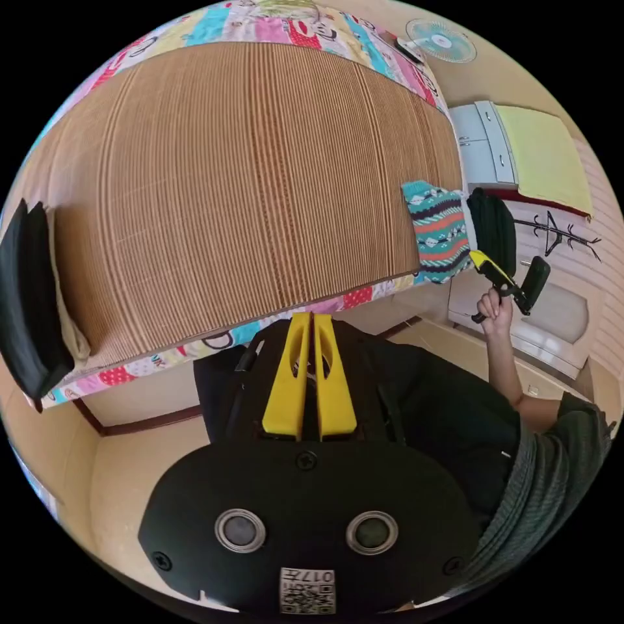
camera-to-point at 379,166 distance:
38.8 cm
the point at 321,278 depth from viewpoint:
42.1 cm
closest between the point at 338,164 and the point at 398,199:
the point at 338,164
the point at 379,325-the point at 444,270 closer to camera:
the point at 444,270
